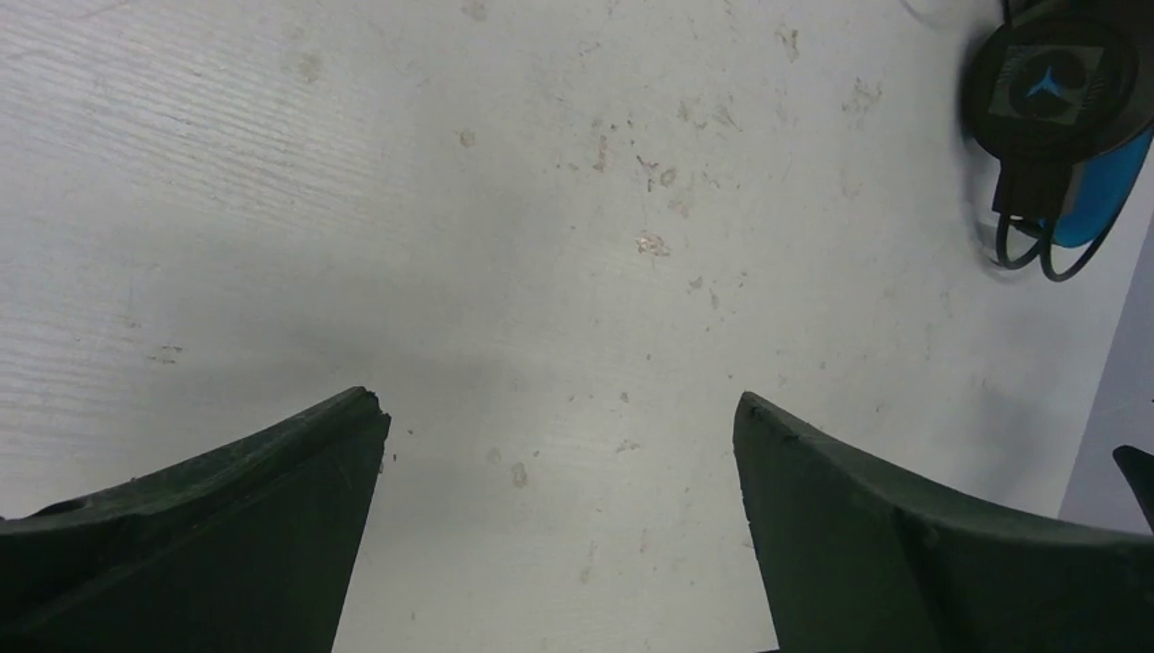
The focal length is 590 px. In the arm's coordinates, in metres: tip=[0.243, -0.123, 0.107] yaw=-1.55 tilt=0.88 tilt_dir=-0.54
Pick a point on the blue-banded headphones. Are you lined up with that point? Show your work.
Blue-banded headphones: pixel (1059, 75)
Spot straight below the gripper: (427, 340)
Gap right in the picture ≈ 0.371 m
Gap up in the picture ≈ 0.135 m
Picture right, in the arm's axes = (cos(yaw), sin(yaw)) = (cos(-1.55), sin(-1.55)) = (0.021, -1.000)
Picture up, in the arm's axes = (-sin(yaw), cos(yaw)) = (1.000, 0.021)
Move = gap right × picture right + gap up × picture up = 0.371 × (0.021, -1.000) + 0.135 × (1.000, 0.021) = (0.143, -0.368) m
Goal = tip + move = (0.243, -0.123) + (0.143, -0.368) = (0.386, -0.491) m
Length of the move = √(0.143² + (-0.368)²) = 0.395 m
Lined up (within 0.02 m)? 0.395 ≥ 0.02, so no
